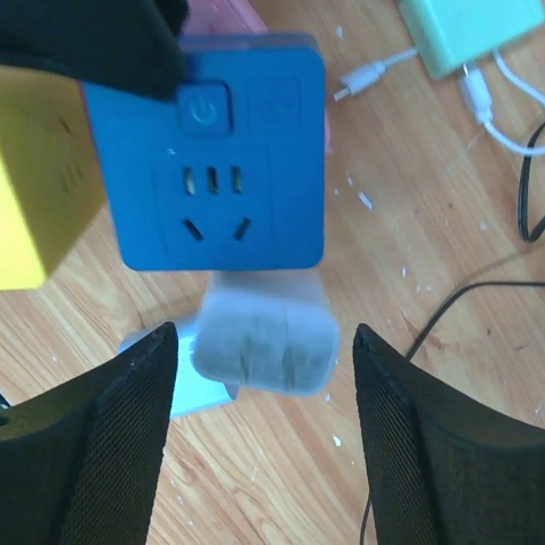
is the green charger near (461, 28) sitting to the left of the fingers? No.
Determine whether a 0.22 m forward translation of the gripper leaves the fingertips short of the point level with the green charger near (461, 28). No.
